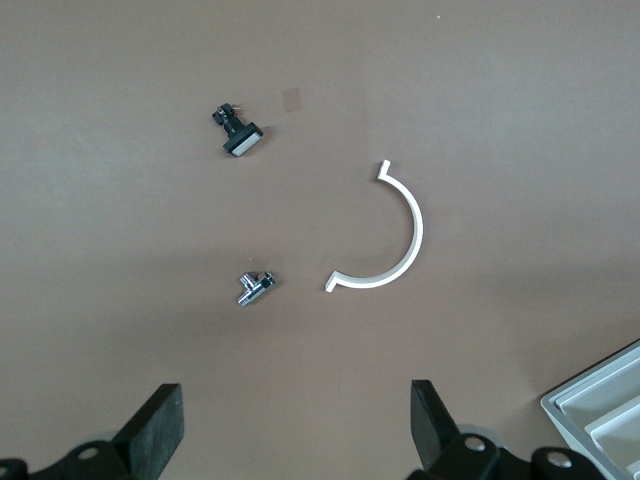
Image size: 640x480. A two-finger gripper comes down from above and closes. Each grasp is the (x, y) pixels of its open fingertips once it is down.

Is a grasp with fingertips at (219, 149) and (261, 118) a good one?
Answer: Yes

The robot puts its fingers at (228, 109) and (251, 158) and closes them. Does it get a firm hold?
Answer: No

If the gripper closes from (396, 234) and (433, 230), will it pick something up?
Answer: Yes

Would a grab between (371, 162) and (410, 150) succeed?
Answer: No

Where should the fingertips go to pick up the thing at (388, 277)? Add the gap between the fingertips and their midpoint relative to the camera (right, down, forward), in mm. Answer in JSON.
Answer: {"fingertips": [[400, 247], [420, 257]], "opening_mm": 32, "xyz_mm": [121, 11, 539]}

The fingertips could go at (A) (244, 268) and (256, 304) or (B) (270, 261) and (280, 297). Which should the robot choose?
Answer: A

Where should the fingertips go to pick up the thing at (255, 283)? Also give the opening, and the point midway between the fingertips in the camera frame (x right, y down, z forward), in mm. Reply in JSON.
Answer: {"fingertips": [[240, 267], [265, 299]], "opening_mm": 57, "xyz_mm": [-100, 56, 551]}

